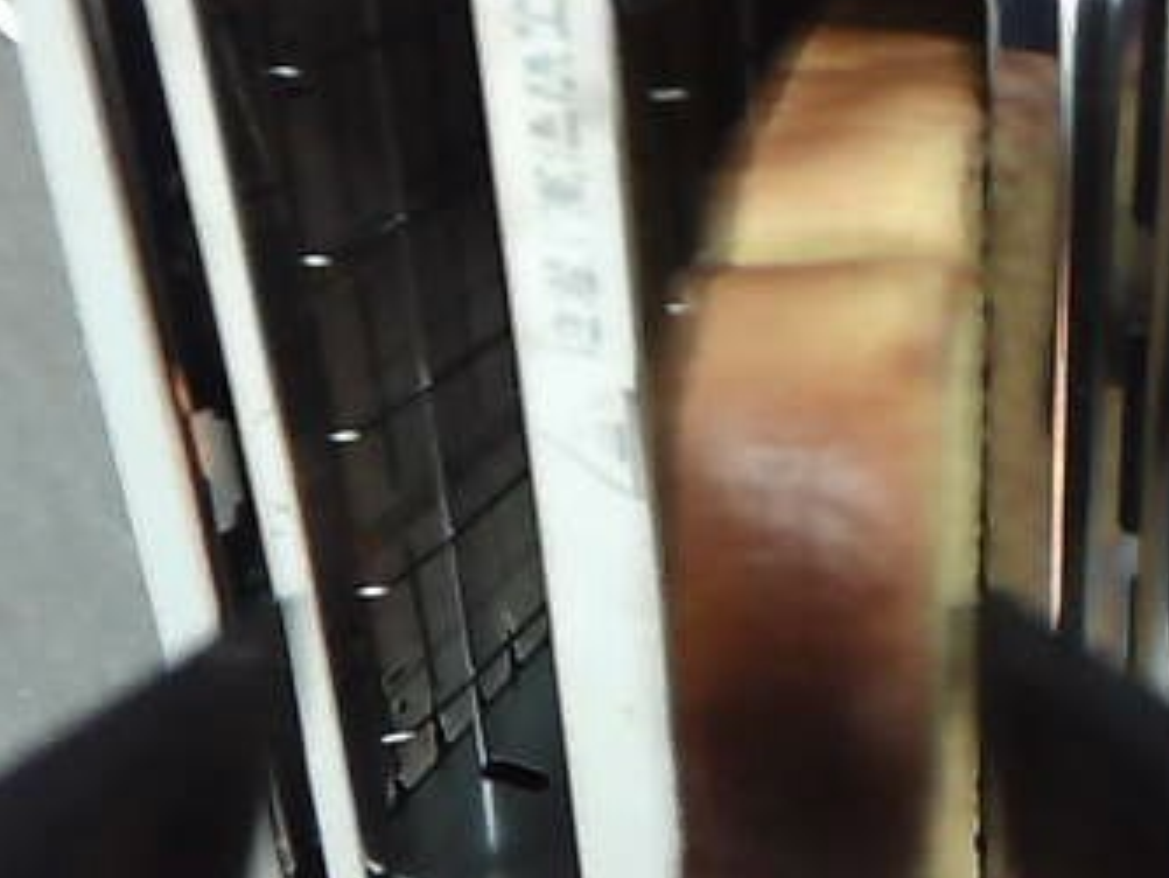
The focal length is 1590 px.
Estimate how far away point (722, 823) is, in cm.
10.7
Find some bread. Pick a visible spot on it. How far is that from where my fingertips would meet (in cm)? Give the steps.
Where the fingertips would meet: at (644, 705), depth ≈ 12.3 cm
Bread: at (820, 470), depth ≈ 10.2 cm
Forward = object depth - fingertip depth = 10.2 - 12.3 = -2.1 cm
Right of the fingertips ≈ 1.1 cm
Down from the fingertips ≈ -2.0 cm
Straight-line distance = √(forward² + right² + down²) = √((-2.1)² + 1.1² + (-2.0)²) = 3.1 cm
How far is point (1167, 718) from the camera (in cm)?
8.7
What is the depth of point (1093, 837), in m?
0.087
